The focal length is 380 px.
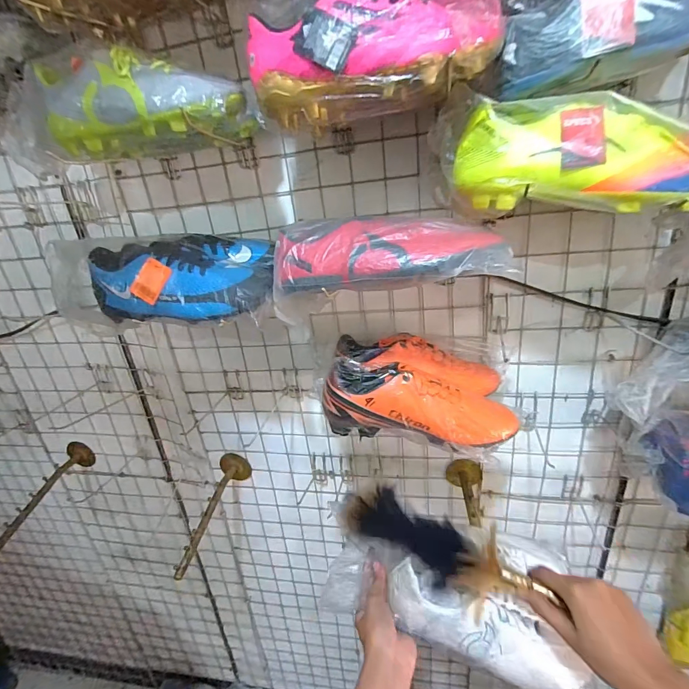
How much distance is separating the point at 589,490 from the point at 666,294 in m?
0.387

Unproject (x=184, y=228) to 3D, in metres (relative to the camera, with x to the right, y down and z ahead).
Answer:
(-0.276, -0.200, 0.655)

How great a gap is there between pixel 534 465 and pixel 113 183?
2.953ft

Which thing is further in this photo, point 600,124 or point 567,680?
point 567,680

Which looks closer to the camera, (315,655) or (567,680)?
(567,680)

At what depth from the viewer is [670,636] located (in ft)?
2.532

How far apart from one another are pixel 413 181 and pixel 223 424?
1.995 feet

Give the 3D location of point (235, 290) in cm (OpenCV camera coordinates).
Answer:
(-13.8, -6.9, 47.9)

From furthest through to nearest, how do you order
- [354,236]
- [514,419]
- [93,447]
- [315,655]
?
[315,655] > [93,447] > [514,419] > [354,236]

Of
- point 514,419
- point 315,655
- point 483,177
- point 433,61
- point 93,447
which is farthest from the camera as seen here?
point 315,655

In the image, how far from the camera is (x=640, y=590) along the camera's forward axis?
30.75 inches

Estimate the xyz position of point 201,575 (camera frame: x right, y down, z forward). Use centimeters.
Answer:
(-40.1, 64.8, 103.7)

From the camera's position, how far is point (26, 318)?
79.2cm

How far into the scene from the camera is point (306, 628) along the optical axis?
1.041 meters

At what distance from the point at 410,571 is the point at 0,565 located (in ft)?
4.873

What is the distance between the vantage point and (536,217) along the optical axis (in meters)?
0.551

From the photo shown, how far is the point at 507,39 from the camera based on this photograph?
0.378 m

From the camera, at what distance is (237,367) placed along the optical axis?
0.746m

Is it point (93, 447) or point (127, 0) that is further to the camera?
point (93, 447)

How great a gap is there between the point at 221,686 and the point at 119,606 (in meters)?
0.444

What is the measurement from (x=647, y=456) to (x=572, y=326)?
0.211m

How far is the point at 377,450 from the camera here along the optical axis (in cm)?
76.9

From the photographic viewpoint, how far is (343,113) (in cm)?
46.9
